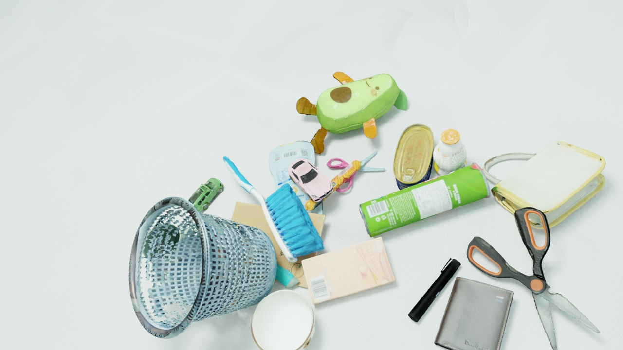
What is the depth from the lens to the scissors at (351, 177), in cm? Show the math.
Edges: (331, 183), (385, 169)
Actual size across the view: about 11.9 cm
Size in the image = sqrt((385 - 331)^2 + (183 - 169)^2) = 56 px
Focal length: about 450 px
Distance = focal length * actual size / size in the image = 450 * 11.9 / 56 = 95.6 cm
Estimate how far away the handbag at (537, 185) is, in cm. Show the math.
Edges: (487, 179), (605, 180)
Actual size across the view: about 21.7 cm
Size in the image = sqrt((605 - 487)^2 + (180 - 179)^2) = 118 px
Distance = focal length * actual size / size in the image = 450 * 21.7 / 118 = 82.8 cm
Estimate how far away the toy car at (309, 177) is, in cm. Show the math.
Edges: (292, 162), (326, 196)
Actual size across the view: about 9.9 cm
Size in the image = sqrt((326 - 292)^2 + (196 - 162)^2) = 48 px
Distance = focal length * actual size / size in the image = 450 * 9.9 / 48 = 92.8 cm
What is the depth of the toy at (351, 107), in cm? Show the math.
Edges: (311, 142), (407, 100)
Actual size across the view: about 24.0 cm
Size in the image = sqrt((407 - 311)^2 + (142 - 100)^2) = 105 px
Distance = focal length * actual size / size in the image = 450 * 24.0 / 105 = 102.9 cm
